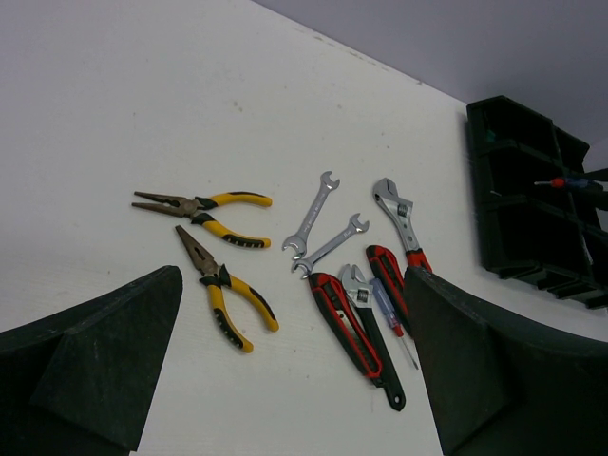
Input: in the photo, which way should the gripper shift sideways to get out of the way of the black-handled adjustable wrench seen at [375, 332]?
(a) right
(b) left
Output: b
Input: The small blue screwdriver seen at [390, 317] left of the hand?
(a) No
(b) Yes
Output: a
